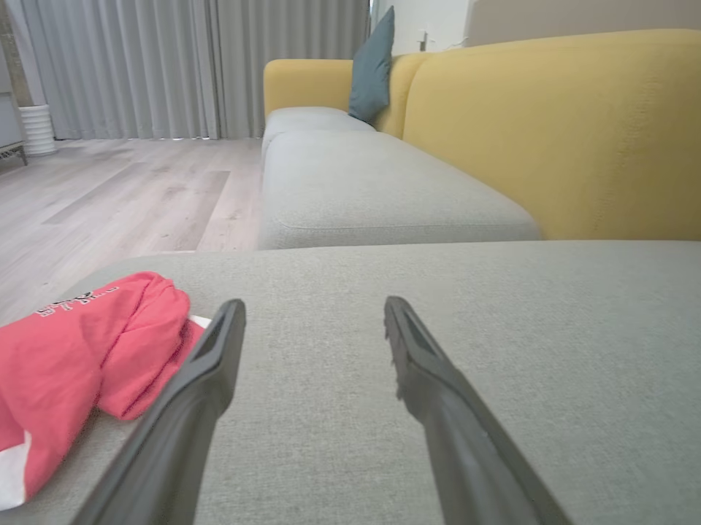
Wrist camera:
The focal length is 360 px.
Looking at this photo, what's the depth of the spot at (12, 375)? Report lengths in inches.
About 7.6 in from the camera.

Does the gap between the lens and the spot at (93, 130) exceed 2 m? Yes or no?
yes

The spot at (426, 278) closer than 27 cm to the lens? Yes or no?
no

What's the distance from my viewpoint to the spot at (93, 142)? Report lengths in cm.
Depth: 311.1 cm.

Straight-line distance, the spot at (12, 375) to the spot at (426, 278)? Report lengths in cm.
Best guess: 36.8 cm.

